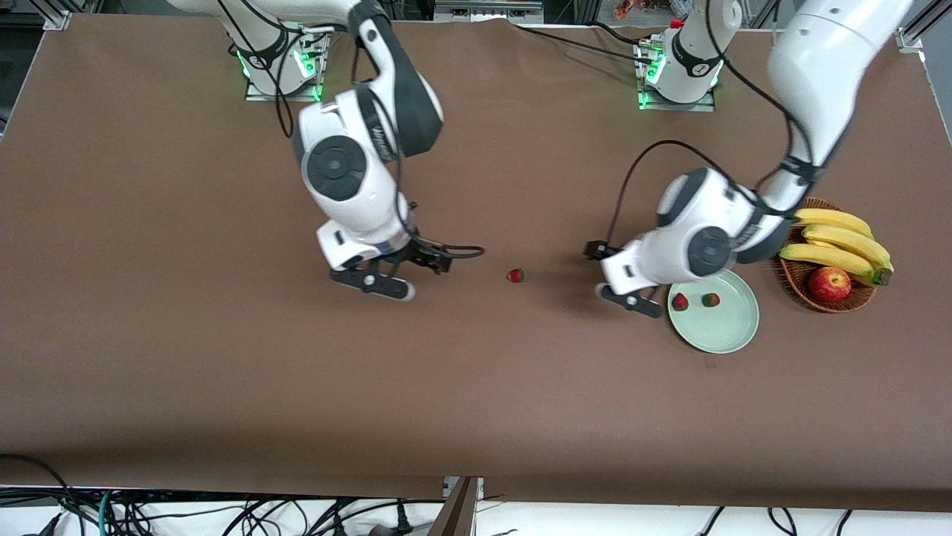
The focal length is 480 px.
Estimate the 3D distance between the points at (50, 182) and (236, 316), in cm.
60.8
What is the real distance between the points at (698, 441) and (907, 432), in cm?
43.2
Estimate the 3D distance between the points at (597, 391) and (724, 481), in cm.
29.5
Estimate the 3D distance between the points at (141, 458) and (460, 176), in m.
0.905
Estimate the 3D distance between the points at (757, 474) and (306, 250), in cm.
106.9
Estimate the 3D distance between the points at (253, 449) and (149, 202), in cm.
64.5
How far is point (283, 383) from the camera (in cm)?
102.7
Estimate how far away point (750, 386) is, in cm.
102.5
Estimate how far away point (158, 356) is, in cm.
104.5
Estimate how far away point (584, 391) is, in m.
1.020
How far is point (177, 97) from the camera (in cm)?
125.9
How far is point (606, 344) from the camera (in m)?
1.055
